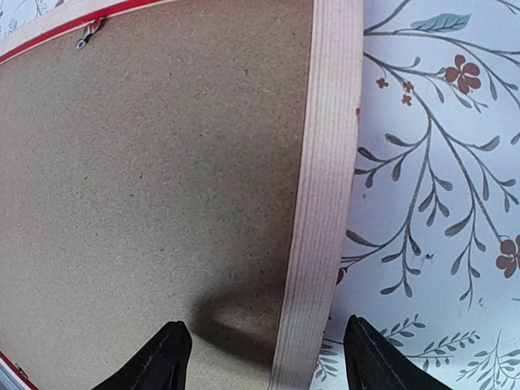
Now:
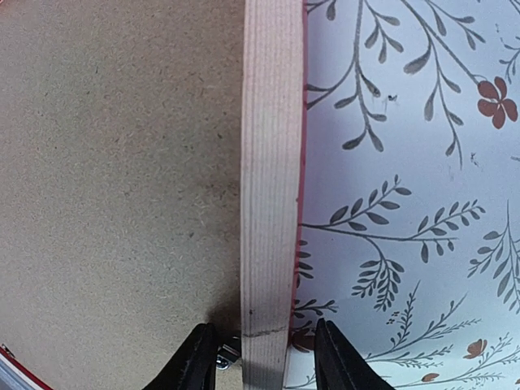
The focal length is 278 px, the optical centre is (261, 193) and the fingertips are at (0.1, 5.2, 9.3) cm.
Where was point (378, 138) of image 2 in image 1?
[410, 287]
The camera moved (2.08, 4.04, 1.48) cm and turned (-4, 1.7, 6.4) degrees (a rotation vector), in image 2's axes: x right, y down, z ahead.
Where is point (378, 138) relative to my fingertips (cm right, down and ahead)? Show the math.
Match in image 1: (410, 287)
Lens distortion: too large to triangulate
Depth by eye ≈ 8.1 cm
Right of the camera ≈ 3.7 cm
Down from the camera ≈ -1.7 cm
From the fingertips = (right, down, depth) − fingertips = (3.7, -1.7, 8.1) − (0.1, 5.2, 9.3) = (3.6, -6.9, -1.2) cm
Would the fingertips close on that exact spot? no
